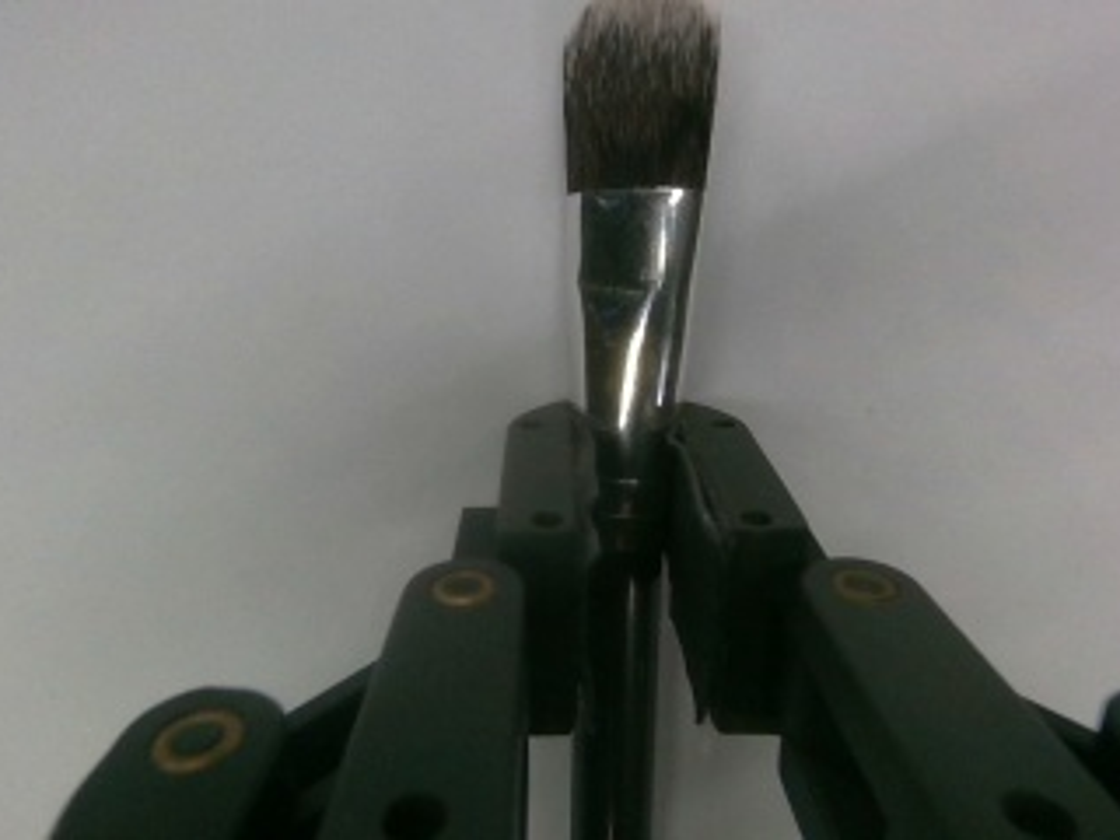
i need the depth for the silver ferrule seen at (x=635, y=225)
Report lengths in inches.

3.1

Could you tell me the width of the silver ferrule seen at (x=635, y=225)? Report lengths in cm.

1.1

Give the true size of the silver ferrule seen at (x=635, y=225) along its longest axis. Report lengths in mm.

31

